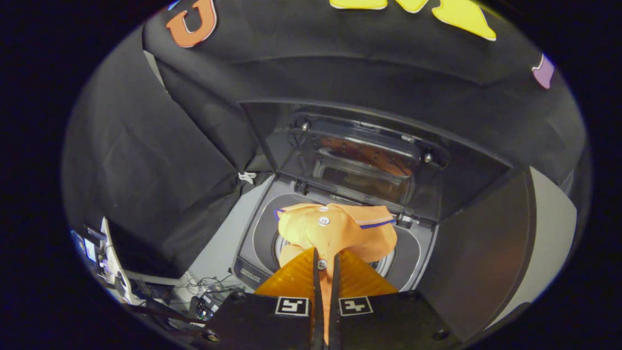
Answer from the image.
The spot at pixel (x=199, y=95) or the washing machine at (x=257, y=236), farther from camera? spot at pixel (x=199, y=95)
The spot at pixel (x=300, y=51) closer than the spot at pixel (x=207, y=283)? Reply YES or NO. YES.
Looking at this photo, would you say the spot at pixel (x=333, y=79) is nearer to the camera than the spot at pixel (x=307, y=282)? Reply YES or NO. NO.
